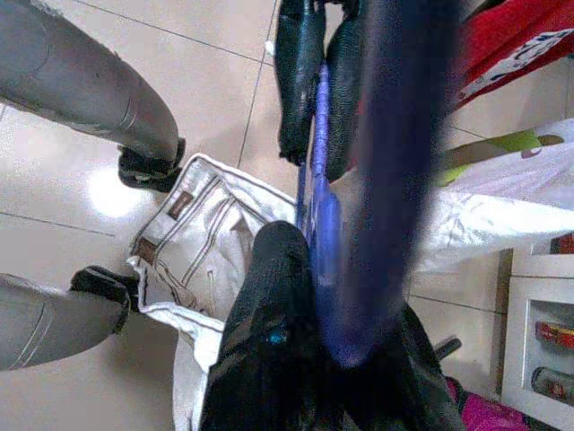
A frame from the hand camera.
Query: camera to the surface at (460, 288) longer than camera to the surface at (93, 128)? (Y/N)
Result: Y
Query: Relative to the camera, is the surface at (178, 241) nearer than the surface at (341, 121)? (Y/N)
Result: N
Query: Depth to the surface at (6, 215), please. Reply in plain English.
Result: It's about 68.1 cm away.
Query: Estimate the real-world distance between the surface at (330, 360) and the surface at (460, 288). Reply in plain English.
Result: About 102.4 cm apart.
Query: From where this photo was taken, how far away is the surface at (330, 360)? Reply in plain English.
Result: It's about 6.4 cm away.
